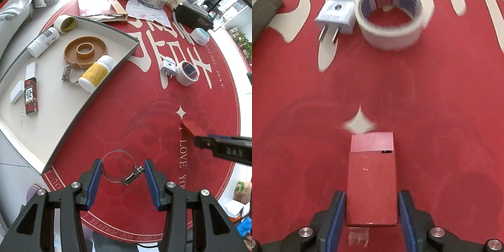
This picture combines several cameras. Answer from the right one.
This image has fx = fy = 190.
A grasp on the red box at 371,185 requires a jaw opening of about 0.032m.
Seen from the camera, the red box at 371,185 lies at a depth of 0.122m.
